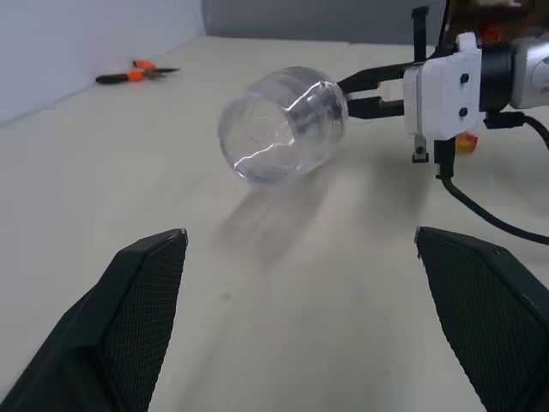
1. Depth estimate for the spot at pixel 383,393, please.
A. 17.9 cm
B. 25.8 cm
A
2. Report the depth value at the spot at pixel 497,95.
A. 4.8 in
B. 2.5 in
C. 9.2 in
C
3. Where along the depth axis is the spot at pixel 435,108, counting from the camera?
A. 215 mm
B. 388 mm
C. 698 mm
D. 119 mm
A
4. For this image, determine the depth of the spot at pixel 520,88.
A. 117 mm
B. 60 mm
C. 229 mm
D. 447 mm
C
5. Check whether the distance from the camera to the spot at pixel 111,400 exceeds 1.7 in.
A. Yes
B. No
A
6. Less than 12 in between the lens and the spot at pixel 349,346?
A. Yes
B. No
A
